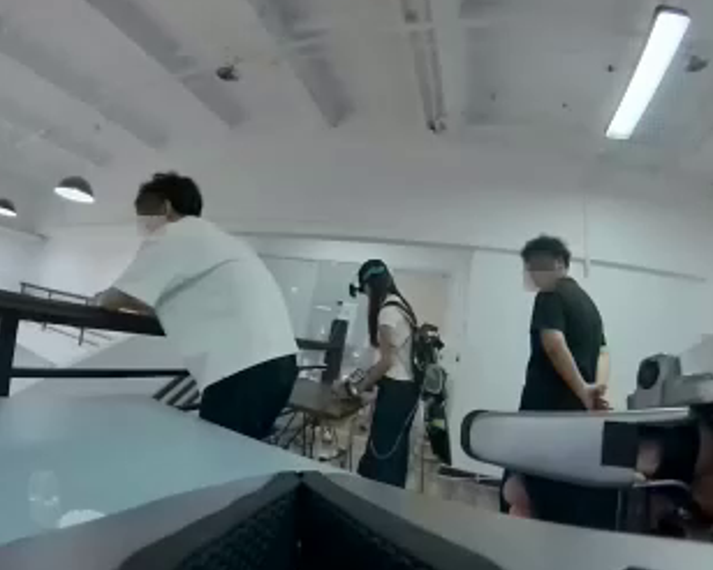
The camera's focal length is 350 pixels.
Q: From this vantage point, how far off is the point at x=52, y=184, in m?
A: around 4.839 m
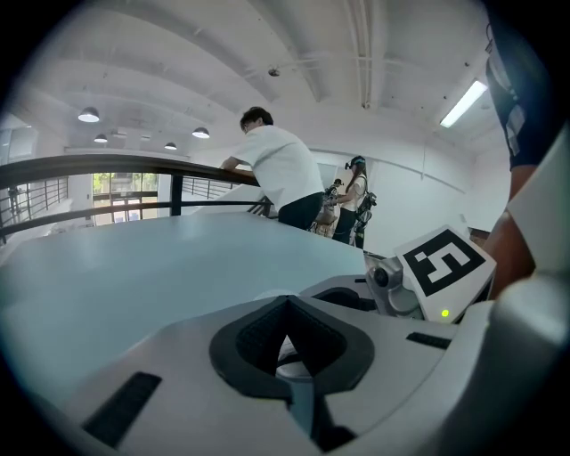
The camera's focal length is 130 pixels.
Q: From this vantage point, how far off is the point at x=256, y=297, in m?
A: around 0.240 m
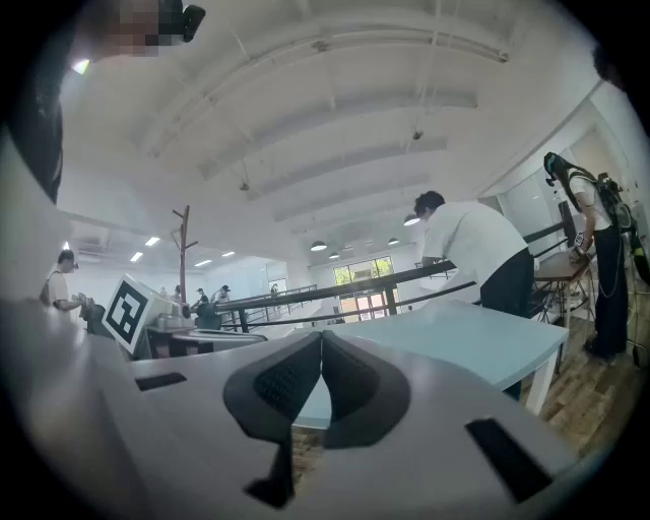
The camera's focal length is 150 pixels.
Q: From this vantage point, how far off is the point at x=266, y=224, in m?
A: around 4.860 m
